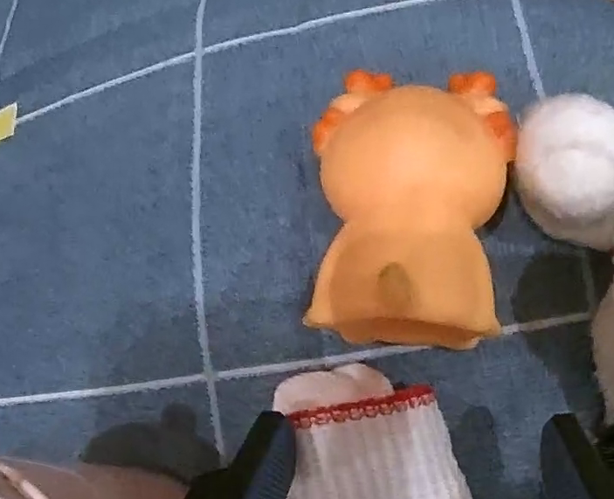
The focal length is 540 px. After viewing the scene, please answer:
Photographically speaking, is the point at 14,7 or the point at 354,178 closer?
the point at 354,178

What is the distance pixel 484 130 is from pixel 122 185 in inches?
5.42

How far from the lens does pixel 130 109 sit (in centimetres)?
21.1

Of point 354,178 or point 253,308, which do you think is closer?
point 354,178

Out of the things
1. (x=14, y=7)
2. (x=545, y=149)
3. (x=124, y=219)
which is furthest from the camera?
(x=14, y=7)

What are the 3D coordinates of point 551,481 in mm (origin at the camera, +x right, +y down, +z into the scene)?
(50, 50, 98)

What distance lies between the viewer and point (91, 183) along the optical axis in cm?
20.7

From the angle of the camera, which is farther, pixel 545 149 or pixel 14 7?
pixel 14 7

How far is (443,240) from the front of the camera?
126 mm

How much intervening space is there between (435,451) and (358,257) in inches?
2.03

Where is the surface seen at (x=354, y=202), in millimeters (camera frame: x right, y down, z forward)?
(12, -12, 139)

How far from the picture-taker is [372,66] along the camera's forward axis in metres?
0.187

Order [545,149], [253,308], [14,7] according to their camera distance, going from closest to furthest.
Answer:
[545,149]
[253,308]
[14,7]

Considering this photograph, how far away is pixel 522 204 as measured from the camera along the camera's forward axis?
14.9 centimetres

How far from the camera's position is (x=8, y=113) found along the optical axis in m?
0.234

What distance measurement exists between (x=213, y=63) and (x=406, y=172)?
11.2 cm

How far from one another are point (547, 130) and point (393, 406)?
8.0 cm

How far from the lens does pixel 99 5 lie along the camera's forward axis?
0.768 feet

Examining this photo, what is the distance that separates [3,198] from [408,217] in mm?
192

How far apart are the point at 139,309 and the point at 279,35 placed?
11.6 centimetres

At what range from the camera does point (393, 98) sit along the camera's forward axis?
0.457 ft

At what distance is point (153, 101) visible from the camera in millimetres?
208

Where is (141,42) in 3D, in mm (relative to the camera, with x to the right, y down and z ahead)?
(-77, -91, 219)
